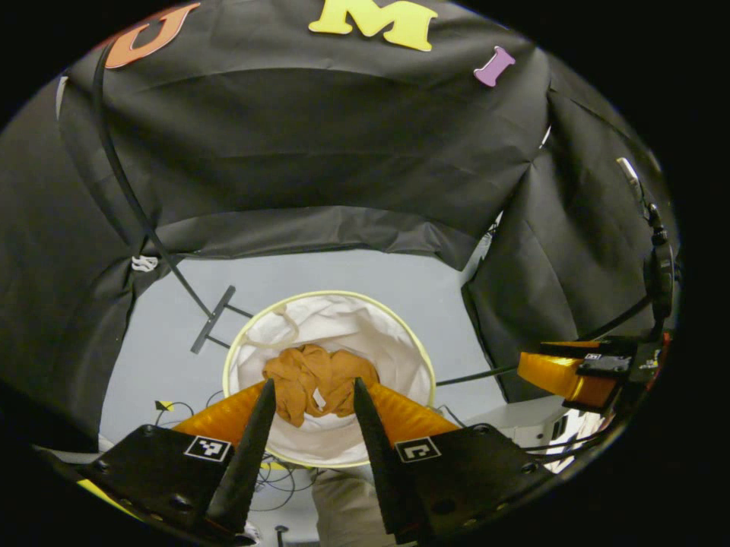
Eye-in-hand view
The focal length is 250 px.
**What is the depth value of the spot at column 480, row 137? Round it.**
It's about 0.61 m away.

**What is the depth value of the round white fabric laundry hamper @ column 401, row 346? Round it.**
It's about 0.46 m away.

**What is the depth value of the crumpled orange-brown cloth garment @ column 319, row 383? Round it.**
It's about 0.60 m away.

